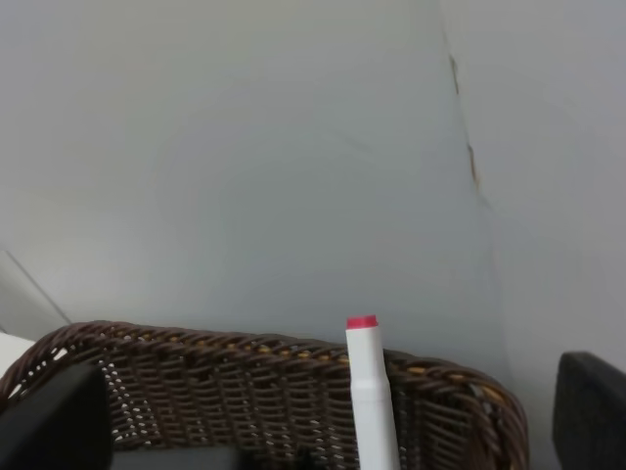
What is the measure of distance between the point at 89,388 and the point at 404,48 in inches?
9.20

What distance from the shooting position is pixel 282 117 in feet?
1.119

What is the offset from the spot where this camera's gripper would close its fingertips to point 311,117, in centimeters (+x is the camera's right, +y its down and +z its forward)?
(-0.4, -10.0, 21.4)

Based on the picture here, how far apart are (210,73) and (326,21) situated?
0.258 ft

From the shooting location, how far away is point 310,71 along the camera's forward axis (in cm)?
31.6

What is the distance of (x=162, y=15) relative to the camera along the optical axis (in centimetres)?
32.6

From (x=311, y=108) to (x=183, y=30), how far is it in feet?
0.268

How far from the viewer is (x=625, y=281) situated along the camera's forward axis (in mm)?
323

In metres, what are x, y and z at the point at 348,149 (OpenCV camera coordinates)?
(0.022, -0.052, 0.339)

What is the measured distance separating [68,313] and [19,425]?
0.500 metres

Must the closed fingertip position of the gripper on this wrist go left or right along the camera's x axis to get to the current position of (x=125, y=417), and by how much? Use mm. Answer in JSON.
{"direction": "left", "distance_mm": 148}

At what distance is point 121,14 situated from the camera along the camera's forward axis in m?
0.334

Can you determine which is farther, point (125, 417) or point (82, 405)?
point (125, 417)

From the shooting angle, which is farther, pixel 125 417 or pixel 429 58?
pixel 125 417

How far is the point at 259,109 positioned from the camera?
1.124 ft

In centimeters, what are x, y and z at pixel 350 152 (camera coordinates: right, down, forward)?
(2.3, -5.1, 34.0)

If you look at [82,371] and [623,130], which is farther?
[623,130]

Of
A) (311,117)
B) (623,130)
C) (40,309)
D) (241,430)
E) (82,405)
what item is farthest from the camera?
(40,309)

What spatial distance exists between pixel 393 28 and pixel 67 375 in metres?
0.233

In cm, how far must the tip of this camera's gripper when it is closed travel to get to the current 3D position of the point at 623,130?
22.5

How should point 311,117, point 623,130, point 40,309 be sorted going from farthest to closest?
1. point 40,309
2. point 311,117
3. point 623,130

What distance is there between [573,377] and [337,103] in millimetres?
237

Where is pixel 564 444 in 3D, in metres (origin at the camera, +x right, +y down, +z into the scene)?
(0.049, 0.039, 0.115)

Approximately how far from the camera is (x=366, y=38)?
29.4 cm

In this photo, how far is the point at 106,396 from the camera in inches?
4.72

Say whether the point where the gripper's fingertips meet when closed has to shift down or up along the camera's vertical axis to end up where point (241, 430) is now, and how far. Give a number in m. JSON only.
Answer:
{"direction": "down", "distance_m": 0.103}

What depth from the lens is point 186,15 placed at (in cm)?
32.1
